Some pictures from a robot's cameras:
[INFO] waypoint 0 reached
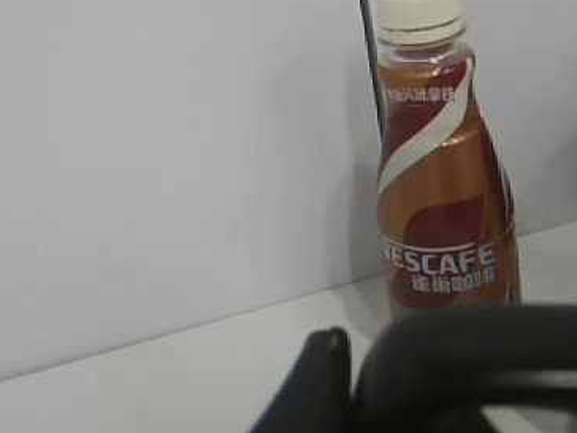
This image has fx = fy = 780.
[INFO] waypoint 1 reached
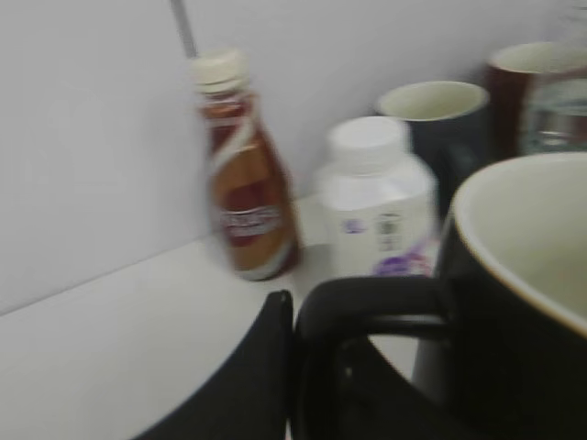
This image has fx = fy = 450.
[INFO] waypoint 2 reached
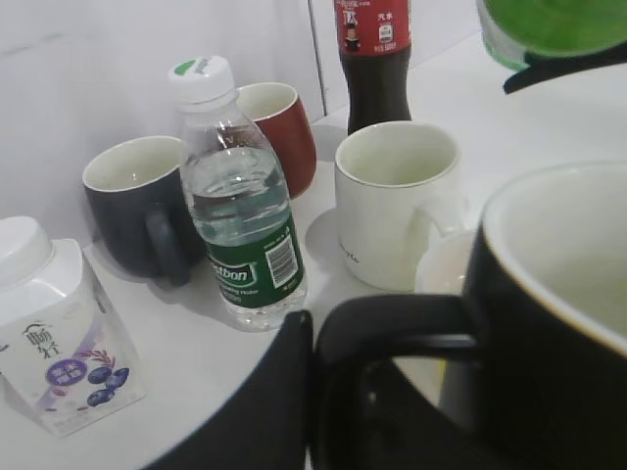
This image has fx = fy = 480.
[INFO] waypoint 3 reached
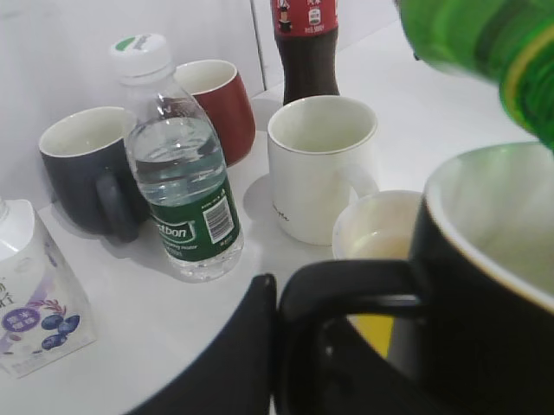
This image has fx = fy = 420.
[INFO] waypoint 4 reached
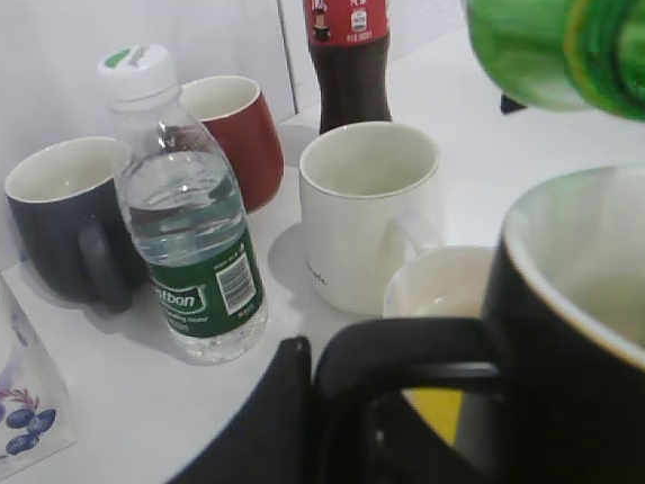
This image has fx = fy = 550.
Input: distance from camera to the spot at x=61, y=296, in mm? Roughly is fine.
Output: Roughly 364 millimetres from the viewpoint.
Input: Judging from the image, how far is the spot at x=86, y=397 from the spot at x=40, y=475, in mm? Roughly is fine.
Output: About 45 millimetres, straight-line.
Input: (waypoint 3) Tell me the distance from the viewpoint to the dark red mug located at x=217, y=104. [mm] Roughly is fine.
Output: It's 390 millimetres away.
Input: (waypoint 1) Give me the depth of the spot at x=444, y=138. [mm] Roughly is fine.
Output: I'd estimate 315 millimetres.
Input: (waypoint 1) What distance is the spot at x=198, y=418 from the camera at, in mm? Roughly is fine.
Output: The camera is 65 millimetres from the spot at x=198, y=418.
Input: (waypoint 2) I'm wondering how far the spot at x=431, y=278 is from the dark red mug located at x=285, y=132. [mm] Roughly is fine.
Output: ~206 millimetres
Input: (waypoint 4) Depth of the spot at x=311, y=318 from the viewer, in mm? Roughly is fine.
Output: I'd say 339 millimetres.
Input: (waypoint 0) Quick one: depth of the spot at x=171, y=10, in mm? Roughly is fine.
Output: Somewhere near 333 millimetres.
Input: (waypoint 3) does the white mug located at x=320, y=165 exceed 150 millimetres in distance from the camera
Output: yes
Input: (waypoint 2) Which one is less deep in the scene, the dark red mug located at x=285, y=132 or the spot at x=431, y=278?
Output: The spot at x=431, y=278 is closer to the camera.
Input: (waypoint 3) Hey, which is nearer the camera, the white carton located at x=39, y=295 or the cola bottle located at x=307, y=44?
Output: The white carton, I think.
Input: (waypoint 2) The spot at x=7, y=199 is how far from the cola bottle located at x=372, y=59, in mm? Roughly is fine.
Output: I get 307 millimetres.
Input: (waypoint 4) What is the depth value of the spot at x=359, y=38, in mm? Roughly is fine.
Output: The depth is 381 millimetres.
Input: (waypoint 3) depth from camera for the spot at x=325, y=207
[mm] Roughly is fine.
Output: Estimated at 307 millimetres.
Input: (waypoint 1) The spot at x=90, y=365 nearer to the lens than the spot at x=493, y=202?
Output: no
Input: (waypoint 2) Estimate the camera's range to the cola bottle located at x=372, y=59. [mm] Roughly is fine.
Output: I'd say 387 millimetres.
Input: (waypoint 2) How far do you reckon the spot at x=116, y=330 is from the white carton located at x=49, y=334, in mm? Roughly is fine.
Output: 38 millimetres or so.
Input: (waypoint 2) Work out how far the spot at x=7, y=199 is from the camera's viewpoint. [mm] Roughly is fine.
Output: Its depth is about 378 millimetres.
